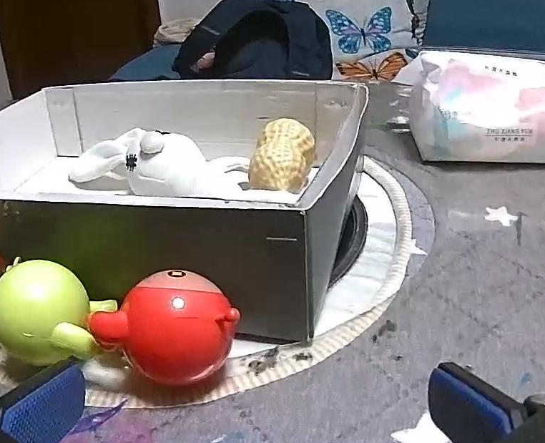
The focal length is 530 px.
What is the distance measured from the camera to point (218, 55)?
54.50 inches

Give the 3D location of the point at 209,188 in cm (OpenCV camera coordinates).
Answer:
(-3.8, -2.0, 31.6)

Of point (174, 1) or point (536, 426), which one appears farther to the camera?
point (174, 1)

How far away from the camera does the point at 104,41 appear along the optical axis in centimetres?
239.7

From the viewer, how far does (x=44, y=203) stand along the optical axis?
0.237 meters

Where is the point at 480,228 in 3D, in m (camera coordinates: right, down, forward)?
(0.129, 0.004, 0.312)

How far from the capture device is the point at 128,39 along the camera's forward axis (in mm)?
2366

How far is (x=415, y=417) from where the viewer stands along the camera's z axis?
0.642ft

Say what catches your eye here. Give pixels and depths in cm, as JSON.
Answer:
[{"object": "round white mat", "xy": [389, 243], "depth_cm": 30.8}]

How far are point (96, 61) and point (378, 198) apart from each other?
2.428m

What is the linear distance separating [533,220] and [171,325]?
243 millimetres

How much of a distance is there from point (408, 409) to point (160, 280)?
0.372ft

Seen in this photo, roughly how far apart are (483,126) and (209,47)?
1019 mm

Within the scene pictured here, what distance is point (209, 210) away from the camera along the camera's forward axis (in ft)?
0.711

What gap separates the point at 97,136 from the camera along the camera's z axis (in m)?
0.440

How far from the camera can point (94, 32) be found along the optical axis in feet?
7.827

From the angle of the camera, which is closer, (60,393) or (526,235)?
(60,393)

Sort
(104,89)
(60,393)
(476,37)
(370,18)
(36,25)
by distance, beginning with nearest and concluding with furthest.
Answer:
(60,393) → (104,89) → (370,18) → (476,37) → (36,25)
